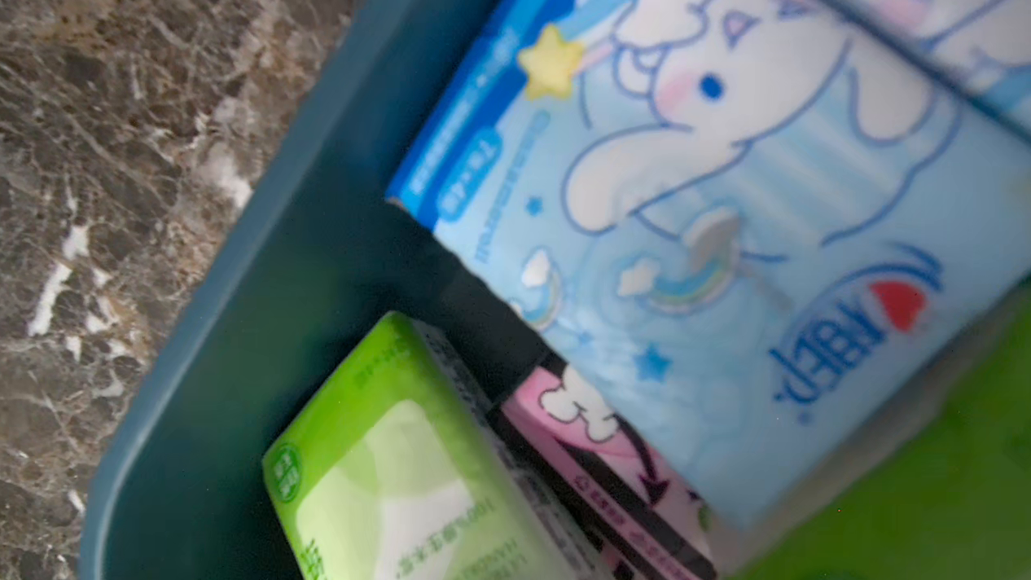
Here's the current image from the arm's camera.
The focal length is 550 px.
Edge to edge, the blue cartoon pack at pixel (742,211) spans 7.2 centimeters.
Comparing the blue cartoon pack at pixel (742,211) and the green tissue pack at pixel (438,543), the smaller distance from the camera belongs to the blue cartoon pack.
